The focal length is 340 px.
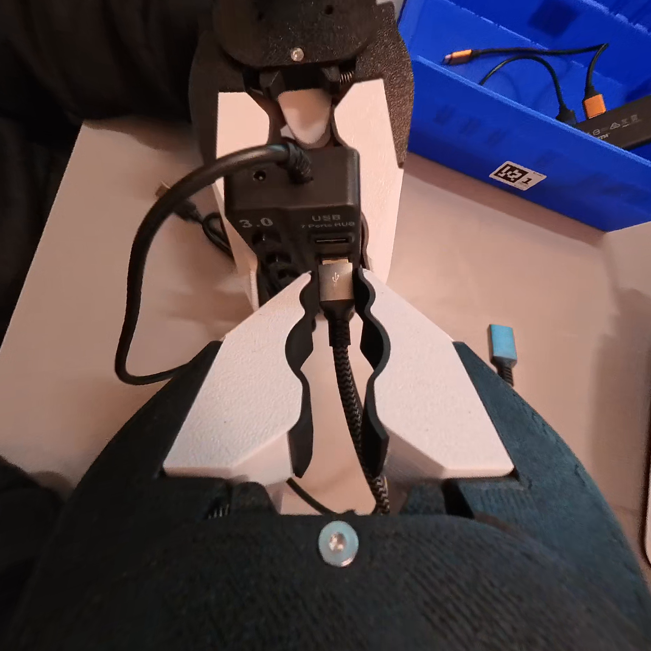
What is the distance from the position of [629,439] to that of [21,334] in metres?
0.54

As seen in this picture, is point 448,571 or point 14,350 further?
point 14,350

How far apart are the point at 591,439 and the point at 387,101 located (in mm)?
353

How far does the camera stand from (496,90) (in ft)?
1.11

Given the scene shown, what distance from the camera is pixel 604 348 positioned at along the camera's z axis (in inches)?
13.15

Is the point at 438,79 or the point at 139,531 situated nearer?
the point at 139,531

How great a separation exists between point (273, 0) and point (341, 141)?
0.218 ft

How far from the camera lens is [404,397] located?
0.256ft

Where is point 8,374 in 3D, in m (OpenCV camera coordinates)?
(-0.230, 0.034, 0.261)

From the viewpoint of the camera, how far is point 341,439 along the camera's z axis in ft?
0.95

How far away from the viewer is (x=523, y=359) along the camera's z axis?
0.32 meters

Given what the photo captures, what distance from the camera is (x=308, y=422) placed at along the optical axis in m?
0.08

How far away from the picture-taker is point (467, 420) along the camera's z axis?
73 mm

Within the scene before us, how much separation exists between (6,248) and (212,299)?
0.17 metres

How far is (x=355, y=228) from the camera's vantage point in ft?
0.39

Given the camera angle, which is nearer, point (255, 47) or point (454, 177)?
point (255, 47)

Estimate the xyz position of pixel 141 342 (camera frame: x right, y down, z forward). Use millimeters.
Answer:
(-143, 12, 275)

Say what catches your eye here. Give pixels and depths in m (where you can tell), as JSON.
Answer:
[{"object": "silver USB plug", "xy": [335, 284], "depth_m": 0.135}, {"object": "loose blue USB plug", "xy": [503, 343], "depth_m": 0.306}, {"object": "braided cable", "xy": [345, 374]}, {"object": "blue bin", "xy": [548, 162], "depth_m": 0.271}, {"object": "hub", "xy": [296, 202], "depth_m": 0.107}]
